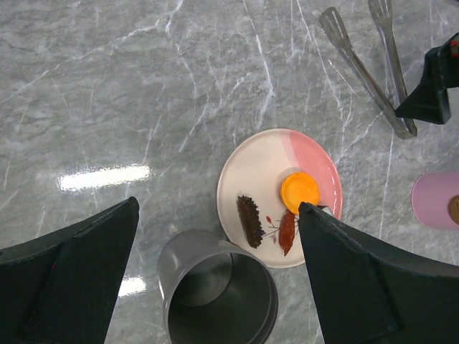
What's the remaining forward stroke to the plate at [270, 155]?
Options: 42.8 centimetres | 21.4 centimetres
21.4 centimetres
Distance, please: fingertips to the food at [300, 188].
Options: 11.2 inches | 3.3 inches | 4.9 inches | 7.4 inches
11.2 inches
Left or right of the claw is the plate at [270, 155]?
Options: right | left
right
